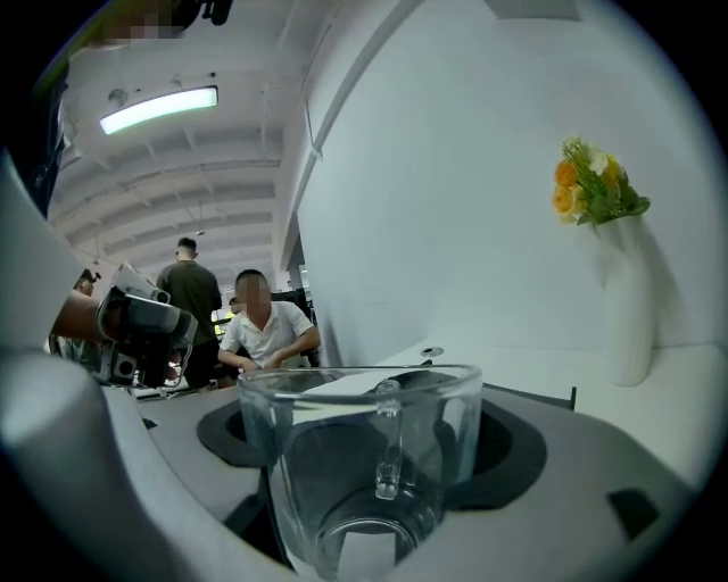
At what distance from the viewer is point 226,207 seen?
9.881 ft

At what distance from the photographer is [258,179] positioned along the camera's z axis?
272.9cm

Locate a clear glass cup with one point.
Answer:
[377,476]

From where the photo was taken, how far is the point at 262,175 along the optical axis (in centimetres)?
265.5

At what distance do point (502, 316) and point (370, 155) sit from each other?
2.643 feet

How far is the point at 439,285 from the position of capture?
0.514 m

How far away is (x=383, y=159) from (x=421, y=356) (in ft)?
2.427

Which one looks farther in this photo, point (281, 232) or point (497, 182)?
point (281, 232)

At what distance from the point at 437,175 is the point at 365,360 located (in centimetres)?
103.1

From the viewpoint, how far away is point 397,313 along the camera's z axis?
2.357 feet

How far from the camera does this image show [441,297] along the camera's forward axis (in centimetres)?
51.4

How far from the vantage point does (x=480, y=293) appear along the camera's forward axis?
0.402 m

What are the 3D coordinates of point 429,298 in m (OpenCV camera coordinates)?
(0.220, 0.010, 0.559)

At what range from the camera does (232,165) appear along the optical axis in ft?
6.195

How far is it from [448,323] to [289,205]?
2310mm

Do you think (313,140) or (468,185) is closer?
(468,185)

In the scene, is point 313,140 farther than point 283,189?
No

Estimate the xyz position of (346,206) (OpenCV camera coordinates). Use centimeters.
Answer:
(-10.0, -50.9, 91.6)
